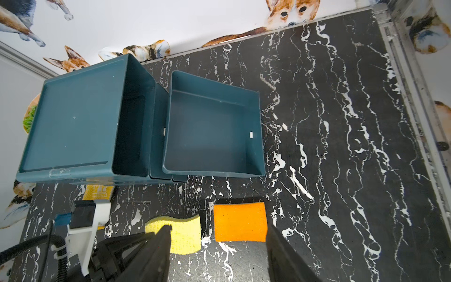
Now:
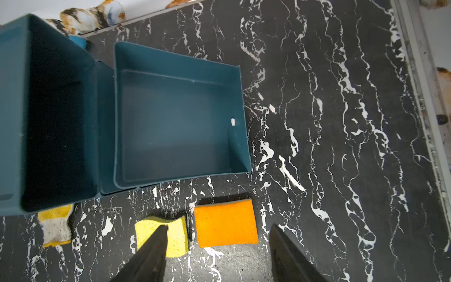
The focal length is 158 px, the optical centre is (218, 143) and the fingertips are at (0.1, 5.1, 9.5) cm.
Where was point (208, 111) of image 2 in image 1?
[231, 125]
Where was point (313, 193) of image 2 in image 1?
[320, 201]
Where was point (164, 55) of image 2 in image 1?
[203, 81]
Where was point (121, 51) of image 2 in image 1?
[175, 77]
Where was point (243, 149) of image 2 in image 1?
[259, 157]
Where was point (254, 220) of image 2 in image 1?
[265, 220]
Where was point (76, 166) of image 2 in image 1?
[133, 155]
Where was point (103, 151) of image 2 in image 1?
[154, 146]
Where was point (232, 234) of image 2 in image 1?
[246, 231]
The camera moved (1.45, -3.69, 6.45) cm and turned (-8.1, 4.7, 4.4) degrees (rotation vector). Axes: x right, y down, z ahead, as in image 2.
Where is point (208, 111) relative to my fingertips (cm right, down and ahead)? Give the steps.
Match in image 1: (231, 125)
Lens distortion: small
Without the rotation = (231, 125) rotated by (8.1, -4.7, -4.4) degrees = (216, 101)
Disparity in y = 101 - 111 = -10 px
Pixels from centre = 101 - 143 = -42 px
Depth = (focal length × move down - pixels from centre × move ahead) / disparity = (158 × (-3.69) - (-42) × 6.45) / (-10) = (-583.02 - (-270.9)) / (-10) = -312.12 / (-10) = 31.2 cm
Right of the camera ≈ -2.2 cm
Down from the camera ≈ -5.8 cm
Offset = (right, down, depth) - fingertips = (-2.2, -5.8, 31.2) - (0.1, 5.1, 9.5) = (-2.3, -10.9, 21.7) cm
Between the fingers? no
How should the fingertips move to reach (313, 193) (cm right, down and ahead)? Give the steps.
Match in image 1: (320, 201)
Lens distortion: small
Without the rotation = (320, 201) rotated by (8.1, -4.7, -4.4) degrees = (302, 168)
Disparity in y = 168 - 193 = -25 px
Pixels from centre = 168 - 143 = 25 px
Depth = (focal length × move down - pixels from centre × move ahead) / disparity = (158 × (-3.69) - 25 × 6.45) / (-25) = (-583.02 - 161.25) / (-25) = -744.27 / (-25) = 29.8 cm
Right of the camera ≈ 17.9 cm
Down from the camera ≈ 8.9 cm
Offset = (right, down, depth) - fingertips = (17.9, 8.9, 29.8) - (0.1, 5.1, 9.5) = (17.8, 3.8, 20.3) cm
Between the fingers? no
